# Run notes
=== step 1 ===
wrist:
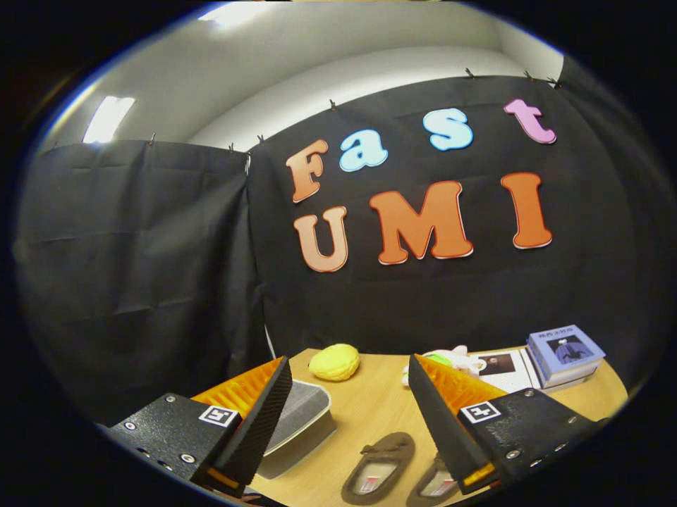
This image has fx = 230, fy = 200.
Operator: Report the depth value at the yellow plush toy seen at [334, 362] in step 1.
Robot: 65.9 cm
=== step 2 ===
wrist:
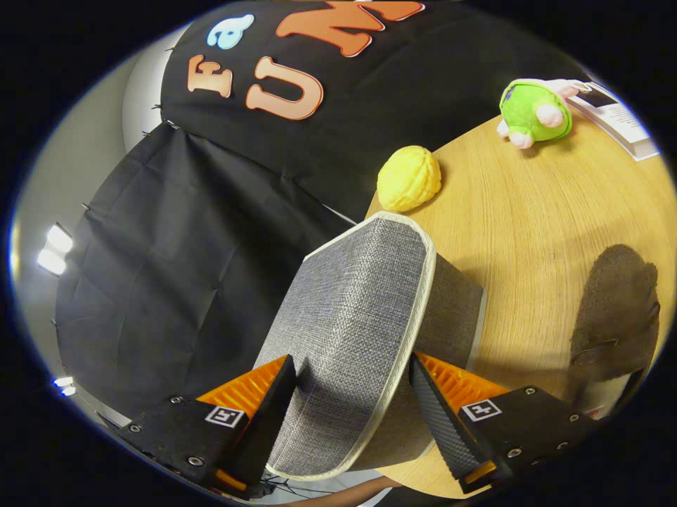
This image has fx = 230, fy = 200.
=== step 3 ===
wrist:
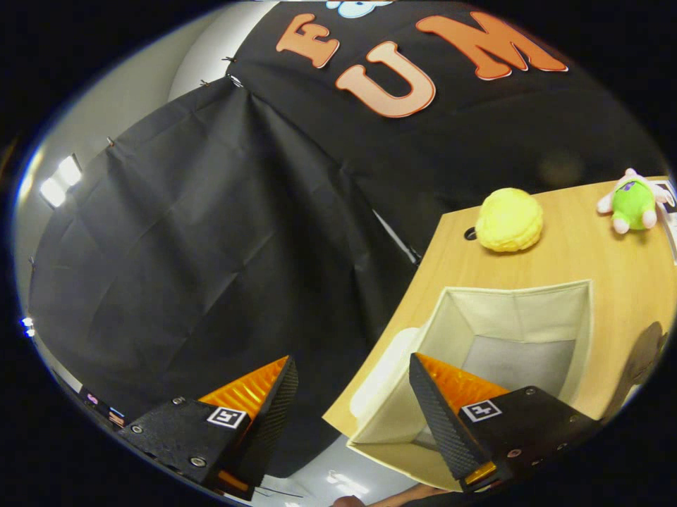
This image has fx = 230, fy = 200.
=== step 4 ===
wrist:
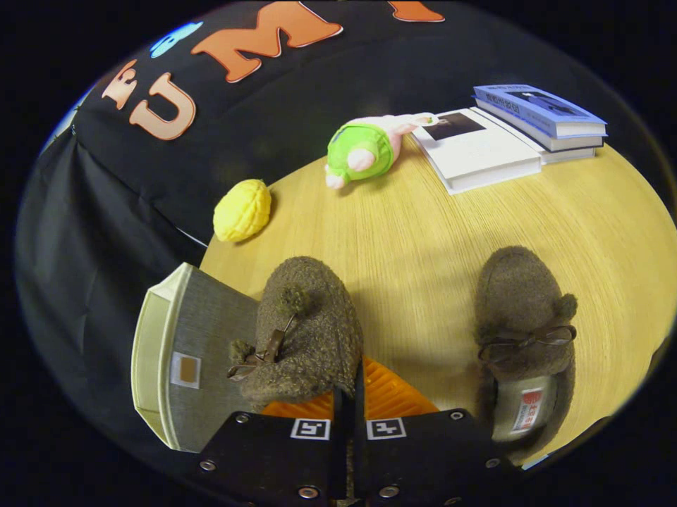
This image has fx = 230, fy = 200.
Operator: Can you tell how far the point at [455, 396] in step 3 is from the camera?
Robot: 7.6 cm
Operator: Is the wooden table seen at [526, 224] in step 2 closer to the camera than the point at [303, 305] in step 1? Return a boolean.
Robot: true
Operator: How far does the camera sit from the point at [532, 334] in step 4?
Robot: 9.8 cm
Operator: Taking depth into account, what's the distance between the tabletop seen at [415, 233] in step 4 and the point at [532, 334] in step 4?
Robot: 22.4 cm
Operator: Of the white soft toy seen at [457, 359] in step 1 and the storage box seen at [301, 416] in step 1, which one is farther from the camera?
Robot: the white soft toy
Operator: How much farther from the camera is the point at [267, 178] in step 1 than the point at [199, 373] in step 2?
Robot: 57.7 cm
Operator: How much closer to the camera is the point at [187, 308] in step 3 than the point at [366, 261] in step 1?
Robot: 31.1 cm
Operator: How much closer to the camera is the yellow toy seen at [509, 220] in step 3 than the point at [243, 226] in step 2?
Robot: 56.2 cm
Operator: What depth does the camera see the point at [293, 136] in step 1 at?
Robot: 124.0 cm
